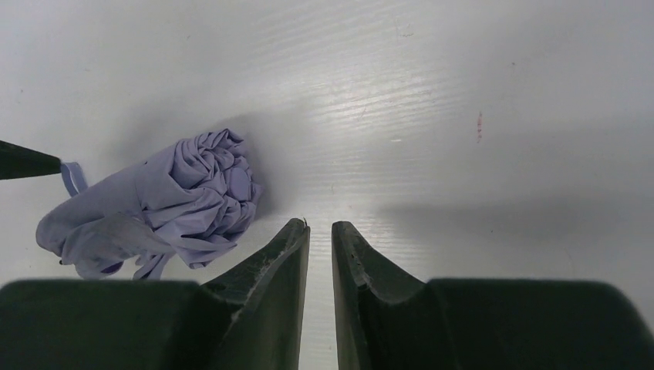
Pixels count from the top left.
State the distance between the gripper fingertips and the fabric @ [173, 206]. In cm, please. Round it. 10
